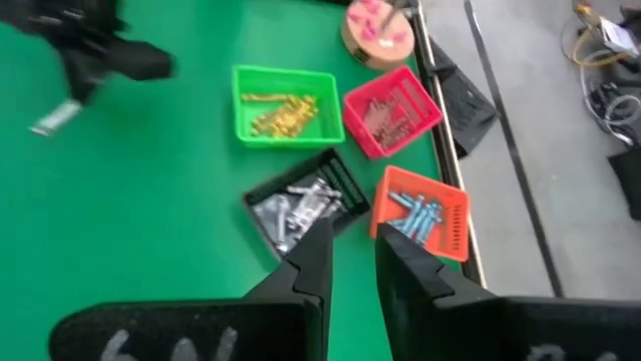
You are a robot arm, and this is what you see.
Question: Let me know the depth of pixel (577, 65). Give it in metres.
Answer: Maybe 2.473 metres.

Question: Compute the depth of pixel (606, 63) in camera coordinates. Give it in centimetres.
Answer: The camera is 250.5 centimetres from pixel (606, 63).

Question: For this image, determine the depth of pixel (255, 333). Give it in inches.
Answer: That's 1.4 inches.

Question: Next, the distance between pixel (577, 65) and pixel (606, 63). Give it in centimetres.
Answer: About 25.3 centimetres.

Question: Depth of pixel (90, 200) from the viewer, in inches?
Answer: I'd estimate 15.5 inches.

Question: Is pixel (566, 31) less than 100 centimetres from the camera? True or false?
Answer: False.

